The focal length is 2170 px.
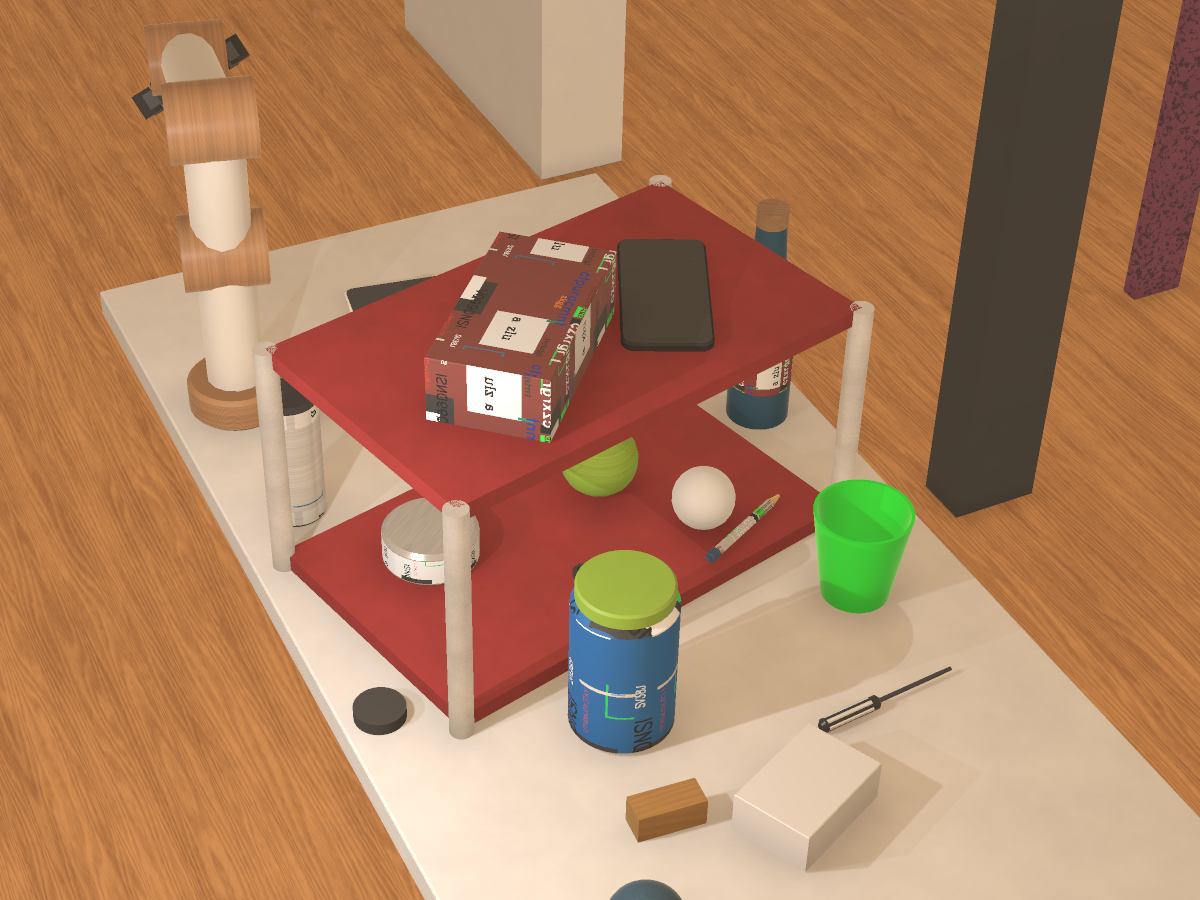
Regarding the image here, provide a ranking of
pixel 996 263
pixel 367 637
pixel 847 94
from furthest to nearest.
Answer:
pixel 847 94, pixel 996 263, pixel 367 637

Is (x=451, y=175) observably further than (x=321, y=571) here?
Yes

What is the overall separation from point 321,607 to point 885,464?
1.744 metres

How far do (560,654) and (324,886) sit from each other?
1.078 metres

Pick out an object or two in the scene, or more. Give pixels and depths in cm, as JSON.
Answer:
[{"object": "screwdriver", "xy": [866, 706], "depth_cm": 177.3}, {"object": "cap", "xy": [379, 711], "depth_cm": 175.7}]

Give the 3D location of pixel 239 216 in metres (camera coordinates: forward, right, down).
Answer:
(1.933, -0.321, -0.208)

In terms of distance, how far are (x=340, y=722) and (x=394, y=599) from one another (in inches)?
5.39

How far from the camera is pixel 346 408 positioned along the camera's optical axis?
1.708m

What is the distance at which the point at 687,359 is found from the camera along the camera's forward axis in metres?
1.769

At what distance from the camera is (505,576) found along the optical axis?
1.884 metres

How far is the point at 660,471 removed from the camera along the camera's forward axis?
2002 mm

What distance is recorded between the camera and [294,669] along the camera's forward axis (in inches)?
120.92

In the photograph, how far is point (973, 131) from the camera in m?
4.305

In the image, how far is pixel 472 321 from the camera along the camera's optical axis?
1.700 m

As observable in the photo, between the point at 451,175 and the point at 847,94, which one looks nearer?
the point at 451,175

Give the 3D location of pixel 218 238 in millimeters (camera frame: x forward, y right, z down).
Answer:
(1940, -341, -189)

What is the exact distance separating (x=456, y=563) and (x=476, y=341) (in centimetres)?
17.6

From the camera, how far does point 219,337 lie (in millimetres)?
2015
